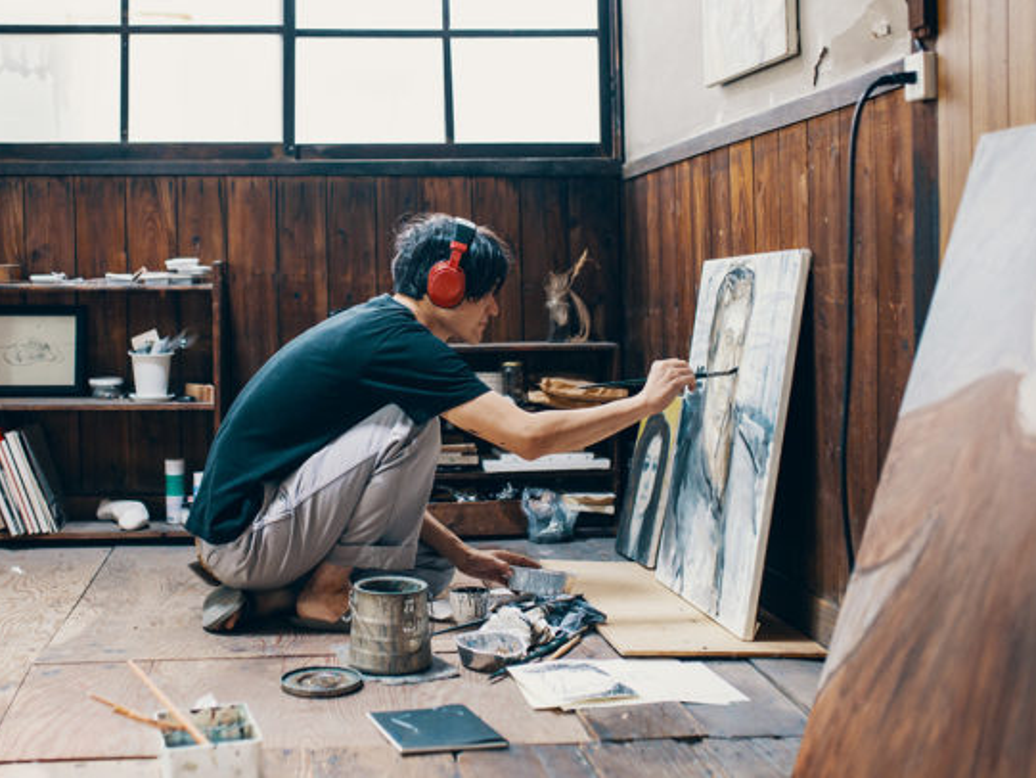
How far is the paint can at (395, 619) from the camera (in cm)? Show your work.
Edge pixels: (390, 574), (390, 676)
Real size across the line of sight ≈ 20.7 cm
Size in pixels = 676 − 574 = 102 px
Focal length ≈ 1130 px
Depth = focal length × real size ÷ size in pixels = 1130 × 20.7 ÷ 102 = 229.3 cm
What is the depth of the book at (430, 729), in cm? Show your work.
Edge pixels: (368, 715), (508, 745)
Real size across the line of sight ≈ 25.4 cm
Size in pixels = √((508 − 368)² + (745 − 715)²) = 143 px
Depth = focal length × real size ÷ size in pixels = 1130 × 25.4 ÷ 143 = 200.7 cm
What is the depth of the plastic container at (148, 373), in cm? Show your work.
Edge pixels: (150, 352), (150, 400)
Real size across the line of sight ≈ 15.8 cm
Size in pixels = 400 − 352 = 48 px
Depth = focal length × real size ÷ size in pixels = 1130 × 15.8 ÷ 48 = 372.0 cm
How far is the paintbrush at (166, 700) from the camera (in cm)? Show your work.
Edge pixels: (130, 660), (206, 746)
Real size across the line of sight ≈ 16.7 cm
Size in pixels = √((206 − 130)² + (746 − 660)²) = 115 px
Depth = focal length × real size ÷ size in pixels = 1130 × 16.7 ÷ 115 = 164.1 cm
